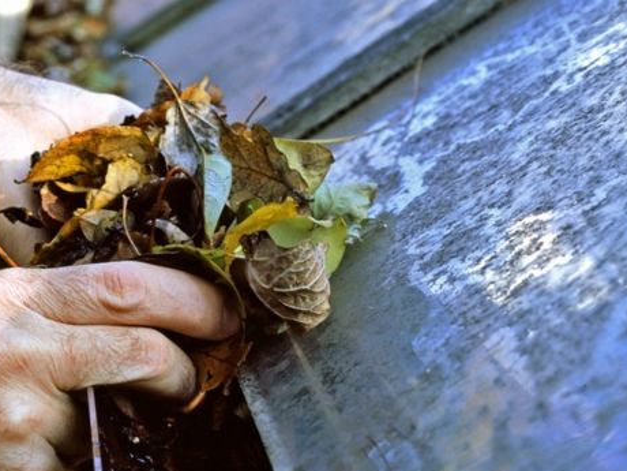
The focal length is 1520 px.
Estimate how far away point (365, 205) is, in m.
0.65
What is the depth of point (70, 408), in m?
0.64
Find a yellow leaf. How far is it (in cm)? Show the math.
Position in the image: (92, 153)
Opposite edges: (30, 169), (147, 138)
Size in pixels = √((147 − 30)² + (169 − 138)²) = 121 px
Real size ≈ 5.3 cm
Distance = focal length × real size / size in pixels = 1520 × 5.3 / 121 = 66.6 cm
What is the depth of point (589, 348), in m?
0.53
